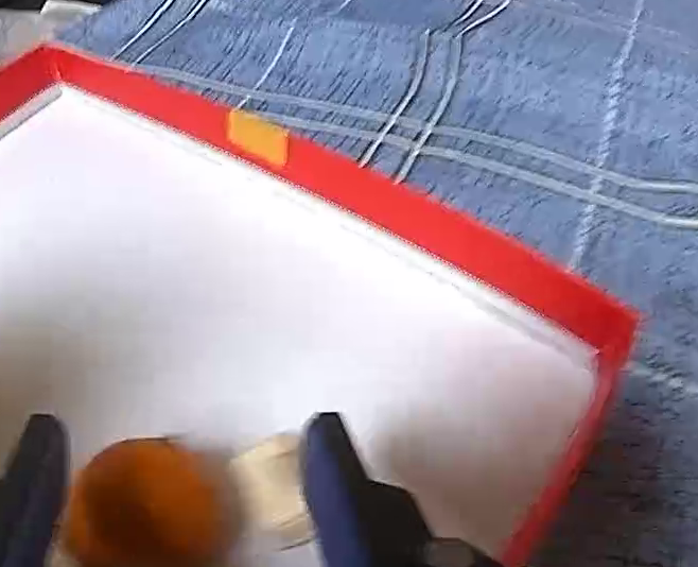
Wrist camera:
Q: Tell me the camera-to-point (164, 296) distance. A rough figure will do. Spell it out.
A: Eight inches.
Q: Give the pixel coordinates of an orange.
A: (149, 509)
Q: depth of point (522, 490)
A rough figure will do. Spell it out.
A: Six inches.
